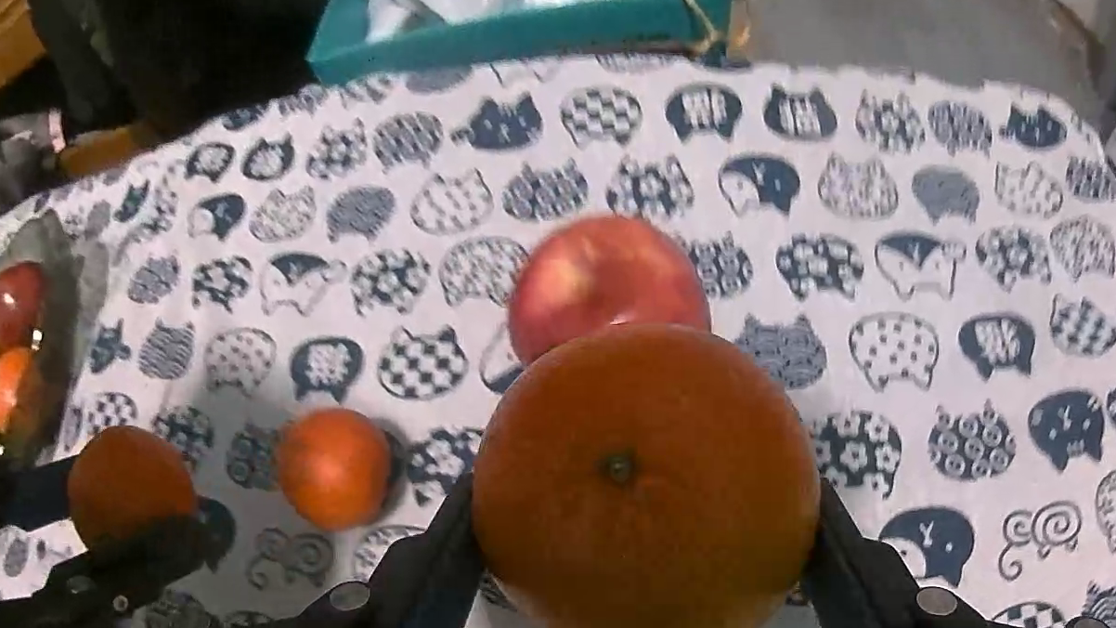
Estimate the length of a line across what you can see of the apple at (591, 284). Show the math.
True size ≈ 6.5 cm
Opposite edges: (509, 300), (691, 265)
Size in the image = √((691 − 509)² + (300 − 265)²) = 185 px
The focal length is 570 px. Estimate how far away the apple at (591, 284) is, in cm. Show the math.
Depth = focal length × true size / size in the image = 570 × 6.5 / 185 = 20.0 cm
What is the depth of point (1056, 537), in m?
0.180
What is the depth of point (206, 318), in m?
0.237
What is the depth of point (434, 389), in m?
0.232
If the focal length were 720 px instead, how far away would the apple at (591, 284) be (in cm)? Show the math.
Depth = focal length × true size / size in the image = 720 × 6.5 / 185 = 25.3 cm
